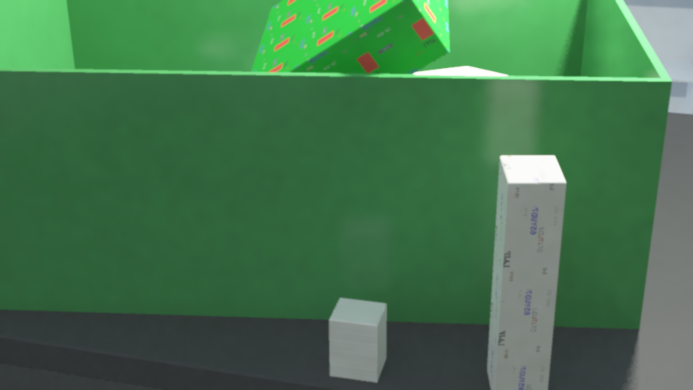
1. Let me know the depth of pixel (x=314, y=189). (in centimetres) No need to be exact.
86 cm.
2. Which is at less depth: pixel (x=41, y=23) or the box located at (x=525, y=271)?
The box located at (x=525, y=271).
3. distance camera the block located at (x=357, y=340)
(in centimetres) No need to be exact.
82 cm.
4. From the camera, how far is pixel (x=573, y=121)? (in centimetres) No need to be exact.
82 cm.
5. Which sits in front relative to the camera, pixel (x=442, y=65) or pixel (x=142, y=186)?
Pixel (x=142, y=186).
